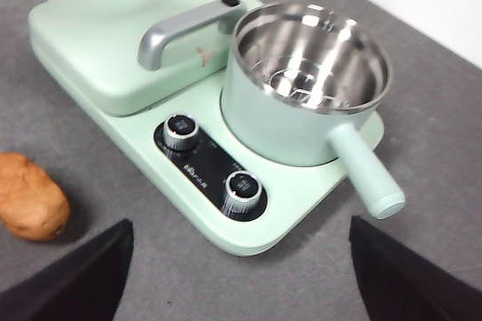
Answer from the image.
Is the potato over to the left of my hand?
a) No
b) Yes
b
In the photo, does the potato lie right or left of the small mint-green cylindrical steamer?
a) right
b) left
b
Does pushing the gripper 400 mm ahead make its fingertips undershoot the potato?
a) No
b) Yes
a
